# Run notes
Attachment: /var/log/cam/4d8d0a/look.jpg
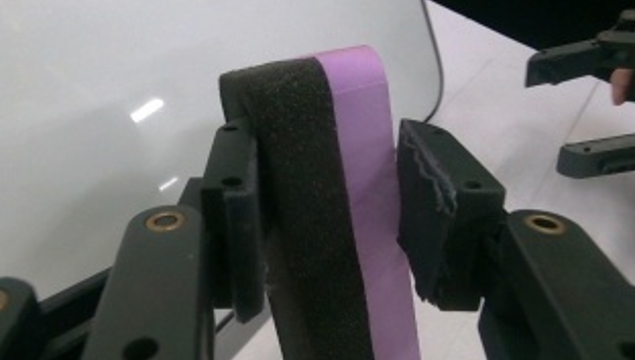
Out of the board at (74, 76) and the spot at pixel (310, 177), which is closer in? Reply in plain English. Going with the spot at pixel (310, 177).
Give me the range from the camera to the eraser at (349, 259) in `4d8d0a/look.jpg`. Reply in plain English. 113 millimetres from the camera.
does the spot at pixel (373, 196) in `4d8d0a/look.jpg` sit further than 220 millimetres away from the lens Nope
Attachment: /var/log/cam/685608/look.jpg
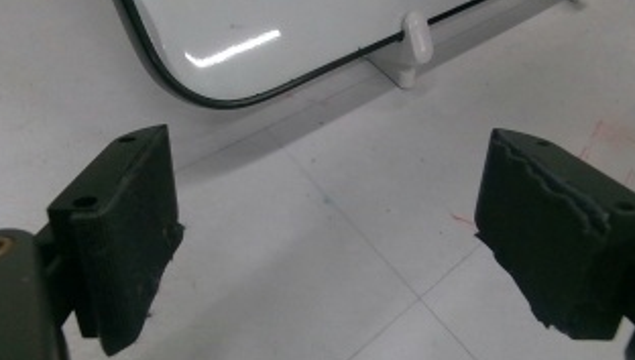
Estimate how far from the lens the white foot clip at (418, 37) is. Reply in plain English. The white foot clip at (418, 37) sits about 197 millimetres away.
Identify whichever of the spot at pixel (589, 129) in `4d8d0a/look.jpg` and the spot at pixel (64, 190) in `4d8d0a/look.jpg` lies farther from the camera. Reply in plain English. Looks like the spot at pixel (589, 129) in `4d8d0a/look.jpg`.
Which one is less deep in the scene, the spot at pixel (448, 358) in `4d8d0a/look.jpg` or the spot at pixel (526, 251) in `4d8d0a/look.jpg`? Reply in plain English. I'd say the spot at pixel (526, 251) in `4d8d0a/look.jpg`.
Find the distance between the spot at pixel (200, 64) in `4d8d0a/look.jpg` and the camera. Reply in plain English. The camera is 179 millimetres from the spot at pixel (200, 64) in `4d8d0a/look.jpg`.
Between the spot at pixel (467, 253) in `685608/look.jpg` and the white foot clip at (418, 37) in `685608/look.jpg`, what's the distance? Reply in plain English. My estimate is 95 millimetres.
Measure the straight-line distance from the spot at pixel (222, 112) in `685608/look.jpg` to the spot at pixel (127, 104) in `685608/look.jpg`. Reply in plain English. approx 39 millimetres
